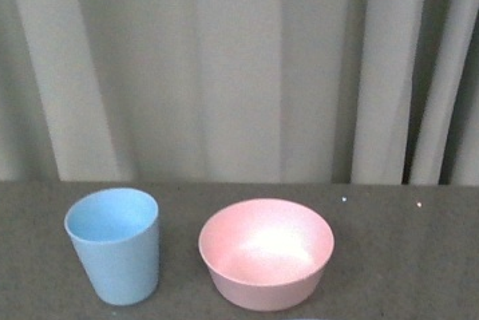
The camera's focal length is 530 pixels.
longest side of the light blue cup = 4.1 in
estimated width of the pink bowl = 4.6 in
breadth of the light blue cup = 2.7 in
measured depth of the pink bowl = 21.0 in
